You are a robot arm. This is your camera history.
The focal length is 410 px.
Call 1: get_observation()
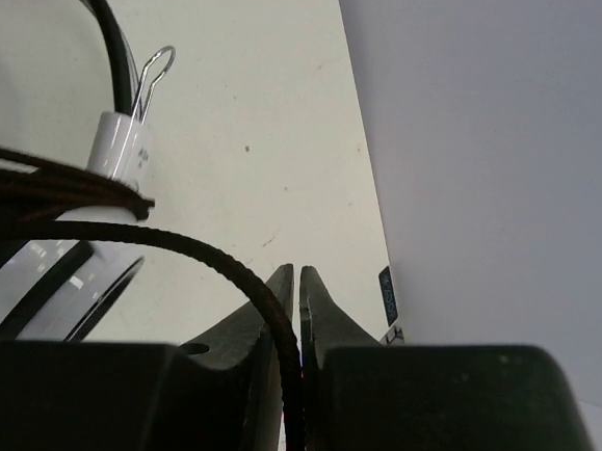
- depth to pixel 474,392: 3.2 cm.
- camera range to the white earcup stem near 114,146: 17.6 cm.
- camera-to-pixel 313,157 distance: 53.3 cm.
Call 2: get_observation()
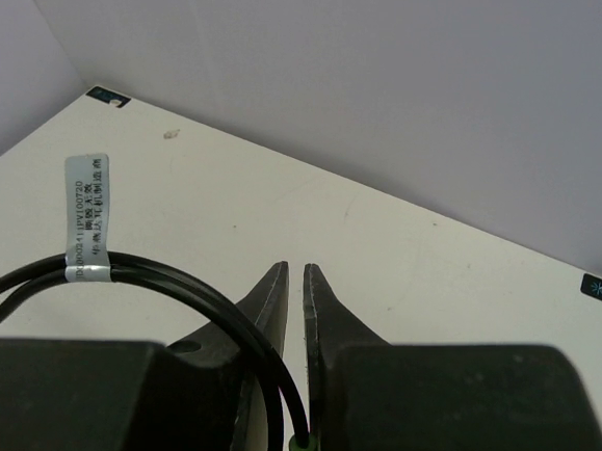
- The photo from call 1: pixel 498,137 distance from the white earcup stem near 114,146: 45.5 cm.
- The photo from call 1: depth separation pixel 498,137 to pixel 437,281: 15.7 cm.
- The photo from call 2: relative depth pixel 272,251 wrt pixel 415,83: 11.6 cm.
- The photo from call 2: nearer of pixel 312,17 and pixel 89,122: Pixel 312,17.
